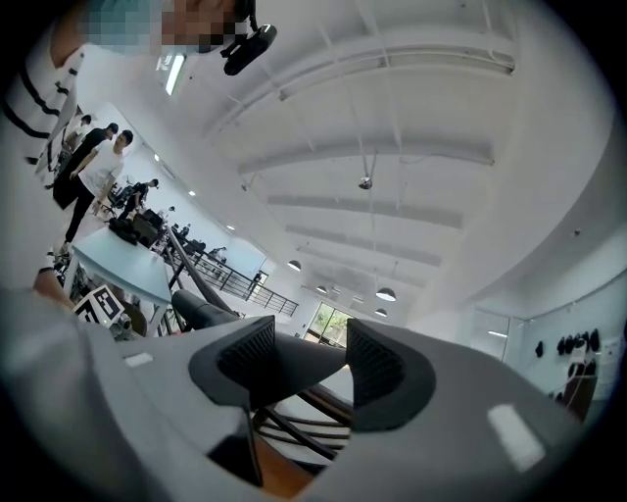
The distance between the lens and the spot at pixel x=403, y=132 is 2.45 metres.
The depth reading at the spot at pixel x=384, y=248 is 5.78 metres.
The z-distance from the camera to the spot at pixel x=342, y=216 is 5.46 metres.
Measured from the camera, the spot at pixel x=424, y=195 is 3.42 metres away.
